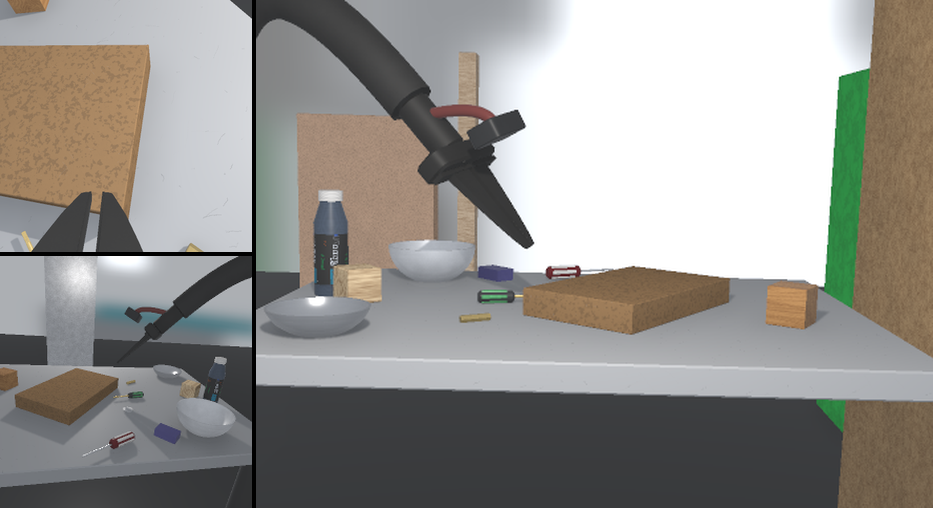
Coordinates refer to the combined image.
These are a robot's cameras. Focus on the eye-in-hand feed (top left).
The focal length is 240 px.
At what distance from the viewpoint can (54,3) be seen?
32.4 cm

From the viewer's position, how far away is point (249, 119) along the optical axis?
0.703 feet

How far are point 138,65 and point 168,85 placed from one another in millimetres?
42

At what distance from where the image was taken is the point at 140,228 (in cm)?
18.9

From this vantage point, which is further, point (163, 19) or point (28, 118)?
point (163, 19)

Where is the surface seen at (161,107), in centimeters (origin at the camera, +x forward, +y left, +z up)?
(23.1, -3.4, 1.8)

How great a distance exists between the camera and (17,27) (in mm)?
315

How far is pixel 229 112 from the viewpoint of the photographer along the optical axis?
0.22m

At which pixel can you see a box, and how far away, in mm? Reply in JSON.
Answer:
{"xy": [44, 121], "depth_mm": 205}

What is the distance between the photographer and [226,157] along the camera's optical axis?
0.20 meters

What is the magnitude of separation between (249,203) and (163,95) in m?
0.12

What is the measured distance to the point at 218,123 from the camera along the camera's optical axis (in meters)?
0.22

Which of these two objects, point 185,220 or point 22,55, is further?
point 22,55

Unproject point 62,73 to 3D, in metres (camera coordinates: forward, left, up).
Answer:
(0.225, 0.061, 0.050)

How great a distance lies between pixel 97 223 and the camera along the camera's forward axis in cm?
19.5

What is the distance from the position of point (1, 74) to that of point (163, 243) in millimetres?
216

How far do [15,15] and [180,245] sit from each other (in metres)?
0.34
